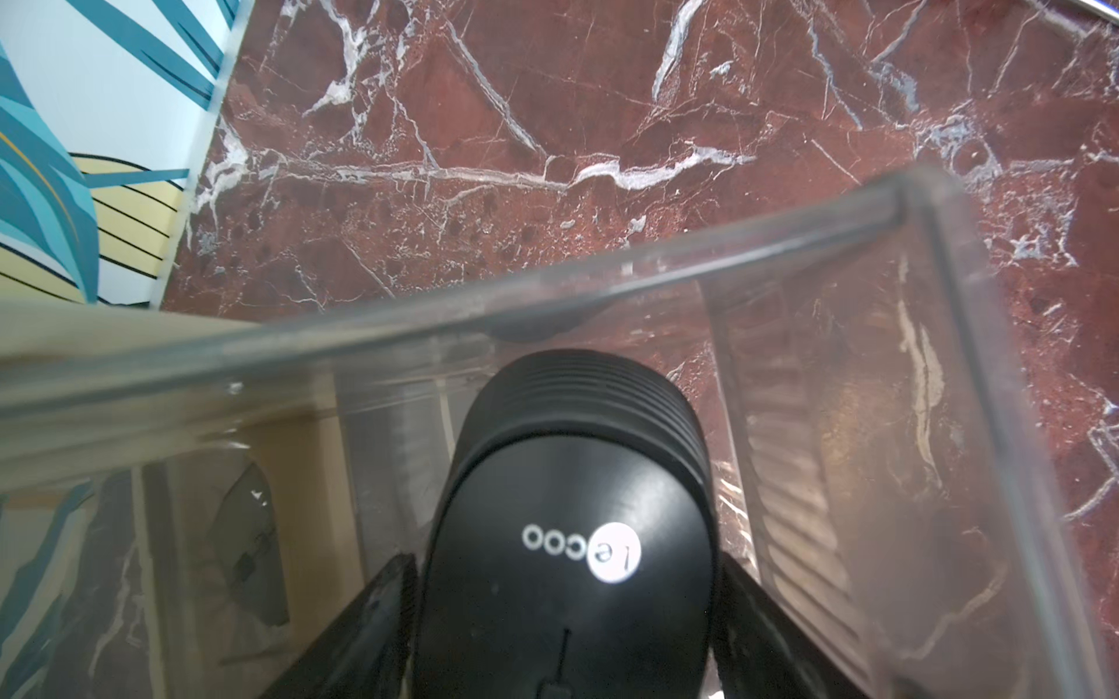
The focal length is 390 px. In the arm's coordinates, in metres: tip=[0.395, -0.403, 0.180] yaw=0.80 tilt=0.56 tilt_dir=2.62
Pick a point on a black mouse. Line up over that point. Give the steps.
Black mouse: at (575, 461)
Where the gripper would land: (558, 569)
Gap right in the image: about 0.007 m
Gap up in the image: about 0.027 m
Image right, in the arm's axes = (cos(yaw), sin(yaw)) = (cos(0.80), sin(0.80)) = (0.697, 0.717)
Image up, in the arm's axes = (-sin(yaw), cos(yaw)) = (-0.717, 0.697)
Move = gap right * image right + gap up * image up = 0.007 * (0.697, 0.717) + 0.027 * (-0.717, 0.697) = (-0.014, 0.024) m
New position = tip + move = (0.395, -0.403) + (-0.014, 0.024) = (0.381, -0.379) m
Distance to move = sqrt((-0.014)^2 + 0.024^2) = 0.028 m
Already lined up (within 0.02 m)? 0.028 >= 0.02, so no
